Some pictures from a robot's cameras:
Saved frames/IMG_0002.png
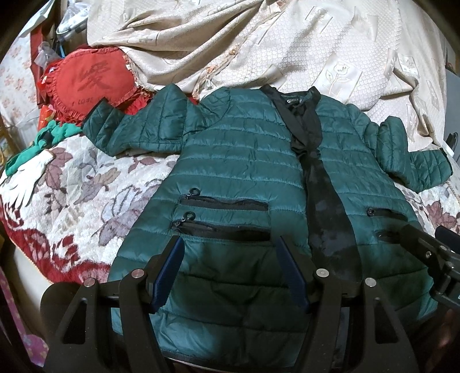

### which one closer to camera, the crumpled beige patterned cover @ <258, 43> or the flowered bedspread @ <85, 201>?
The flowered bedspread.

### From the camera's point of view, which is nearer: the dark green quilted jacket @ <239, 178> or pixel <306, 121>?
The dark green quilted jacket @ <239, 178>.

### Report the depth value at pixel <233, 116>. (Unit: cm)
Approx. 37 cm.

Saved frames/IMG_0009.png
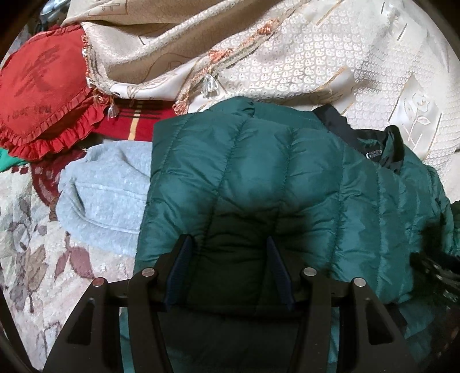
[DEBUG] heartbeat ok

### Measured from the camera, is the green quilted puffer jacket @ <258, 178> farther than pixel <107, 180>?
No.

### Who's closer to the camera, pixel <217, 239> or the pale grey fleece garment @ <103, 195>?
Pixel <217, 239>.

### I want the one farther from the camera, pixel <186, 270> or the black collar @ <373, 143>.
The black collar @ <373, 143>.

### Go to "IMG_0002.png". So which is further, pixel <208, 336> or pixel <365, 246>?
Pixel <365, 246>.

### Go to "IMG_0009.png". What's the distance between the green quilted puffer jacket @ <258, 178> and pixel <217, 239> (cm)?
Approx. 5 cm.

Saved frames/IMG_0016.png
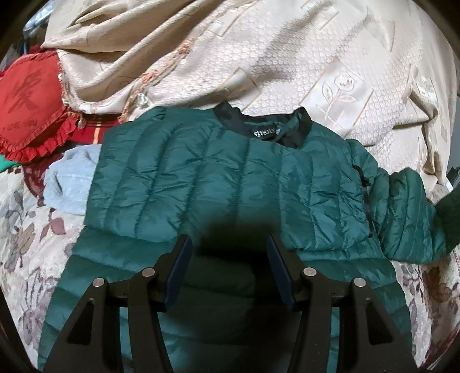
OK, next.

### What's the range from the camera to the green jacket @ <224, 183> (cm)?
Approx. 19 cm.

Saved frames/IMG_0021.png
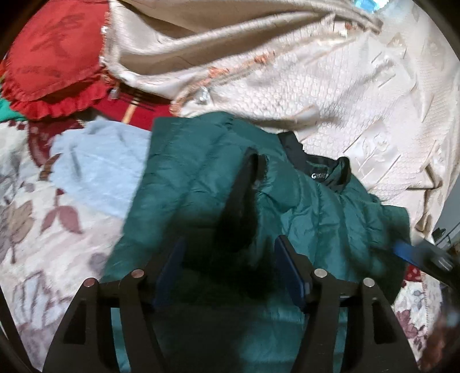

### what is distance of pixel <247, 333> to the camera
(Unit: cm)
Approx. 12 cm.

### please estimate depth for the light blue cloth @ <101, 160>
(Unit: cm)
Approx. 19 cm.

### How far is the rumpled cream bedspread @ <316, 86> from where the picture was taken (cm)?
Approx. 23 cm.

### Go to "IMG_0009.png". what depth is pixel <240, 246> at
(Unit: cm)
Approx. 11 cm.

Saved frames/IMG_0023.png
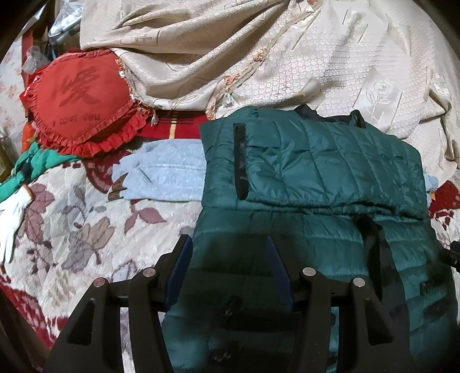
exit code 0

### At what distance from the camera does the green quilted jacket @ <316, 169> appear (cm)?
Approx. 21 cm.

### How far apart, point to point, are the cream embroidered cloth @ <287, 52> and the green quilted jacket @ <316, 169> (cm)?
Approx. 27 cm.

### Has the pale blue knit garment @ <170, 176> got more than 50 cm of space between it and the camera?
No.

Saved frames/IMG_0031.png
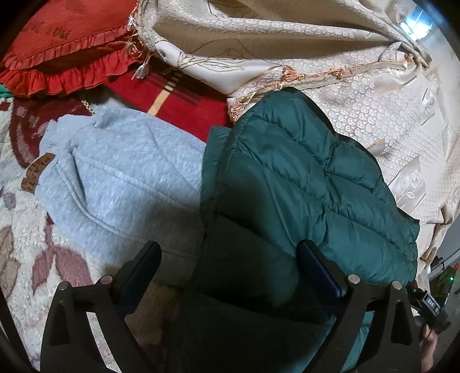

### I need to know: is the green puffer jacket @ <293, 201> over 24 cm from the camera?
No.

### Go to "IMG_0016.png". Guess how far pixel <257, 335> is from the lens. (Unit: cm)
Approx. 11 cm.

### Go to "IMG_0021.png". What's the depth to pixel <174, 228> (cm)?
Approx. 16 cm.

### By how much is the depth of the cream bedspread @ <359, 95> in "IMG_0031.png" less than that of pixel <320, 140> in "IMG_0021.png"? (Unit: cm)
13 cm.

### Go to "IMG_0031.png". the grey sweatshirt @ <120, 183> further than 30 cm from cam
No.

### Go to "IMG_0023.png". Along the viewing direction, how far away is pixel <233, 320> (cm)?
Approx. 12 cm.

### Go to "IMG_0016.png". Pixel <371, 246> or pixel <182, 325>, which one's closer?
Pixel <182, 325>.

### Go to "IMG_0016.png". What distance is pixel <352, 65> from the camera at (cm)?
Approx. 24 cm.

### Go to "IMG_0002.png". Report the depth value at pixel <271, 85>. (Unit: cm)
Approx. 43 cm.

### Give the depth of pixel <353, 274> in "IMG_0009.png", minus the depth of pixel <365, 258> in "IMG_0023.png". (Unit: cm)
-6 cm.

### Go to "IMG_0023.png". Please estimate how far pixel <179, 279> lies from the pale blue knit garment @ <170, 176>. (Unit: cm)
Approx. 23 cm.

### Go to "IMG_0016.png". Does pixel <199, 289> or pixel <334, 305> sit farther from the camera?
Pixel <199, 289>.

